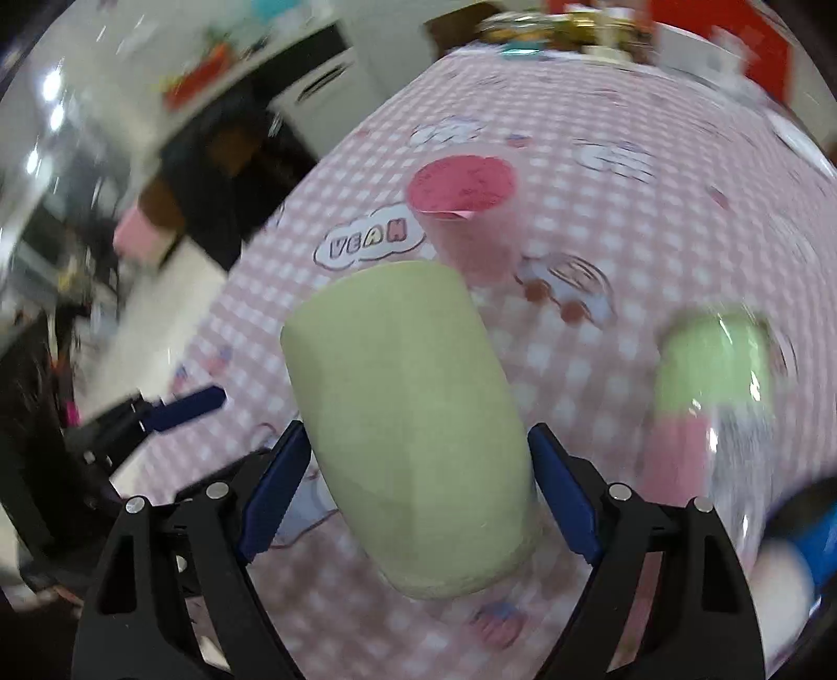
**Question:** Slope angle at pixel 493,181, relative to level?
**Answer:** 4 degrees

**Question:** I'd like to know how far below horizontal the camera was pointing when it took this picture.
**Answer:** 60 degrees

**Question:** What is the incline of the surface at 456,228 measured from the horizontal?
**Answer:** 86 degrees

